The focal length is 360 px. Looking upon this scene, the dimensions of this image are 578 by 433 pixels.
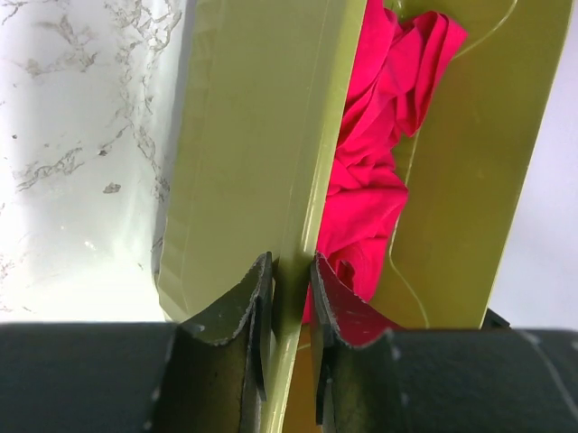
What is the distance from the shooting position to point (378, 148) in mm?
341

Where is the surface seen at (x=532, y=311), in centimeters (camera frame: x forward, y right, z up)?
(72.1, 49.2, -19.4)

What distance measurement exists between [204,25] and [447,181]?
261 mm

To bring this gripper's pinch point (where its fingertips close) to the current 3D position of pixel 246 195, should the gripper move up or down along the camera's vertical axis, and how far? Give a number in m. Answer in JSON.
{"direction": "up", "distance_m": 0.030}

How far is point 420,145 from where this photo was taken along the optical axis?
1.221 ft

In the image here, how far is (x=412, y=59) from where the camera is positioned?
0.329 meters

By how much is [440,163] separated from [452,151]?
0.055ft

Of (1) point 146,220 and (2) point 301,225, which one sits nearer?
(2) point 301,225

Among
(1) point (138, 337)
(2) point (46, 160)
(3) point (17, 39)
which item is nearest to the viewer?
(1) point (138, 337)

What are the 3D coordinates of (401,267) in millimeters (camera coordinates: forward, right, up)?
(383, 117, -54)

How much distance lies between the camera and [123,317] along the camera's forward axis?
0.861 feet

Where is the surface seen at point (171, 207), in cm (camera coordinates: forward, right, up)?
(25.0, -8.7, 0.8)

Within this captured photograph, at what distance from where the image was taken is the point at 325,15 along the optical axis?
0.128 m

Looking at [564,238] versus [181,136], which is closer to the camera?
[181,136]

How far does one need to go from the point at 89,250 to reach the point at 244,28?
0.172 metres

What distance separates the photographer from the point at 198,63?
0.217 meters

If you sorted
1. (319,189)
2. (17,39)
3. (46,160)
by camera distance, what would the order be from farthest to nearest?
(46,160) > (17,39) > (319,189)

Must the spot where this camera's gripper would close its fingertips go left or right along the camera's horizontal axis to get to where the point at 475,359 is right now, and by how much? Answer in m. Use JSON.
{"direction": "right", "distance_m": 0.018}

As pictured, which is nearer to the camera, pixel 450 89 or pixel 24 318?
pixel 24 318

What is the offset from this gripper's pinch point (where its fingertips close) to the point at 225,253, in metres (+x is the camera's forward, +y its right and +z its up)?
(0.042, -0.035, 0.000)

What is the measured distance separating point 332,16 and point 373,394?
0.125 m

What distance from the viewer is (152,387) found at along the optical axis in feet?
0.099

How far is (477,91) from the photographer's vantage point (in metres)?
0.333

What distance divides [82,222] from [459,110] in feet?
1.112

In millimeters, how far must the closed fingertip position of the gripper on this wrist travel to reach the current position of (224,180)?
68

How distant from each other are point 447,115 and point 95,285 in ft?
1.134

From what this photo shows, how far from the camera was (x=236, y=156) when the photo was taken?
182mm
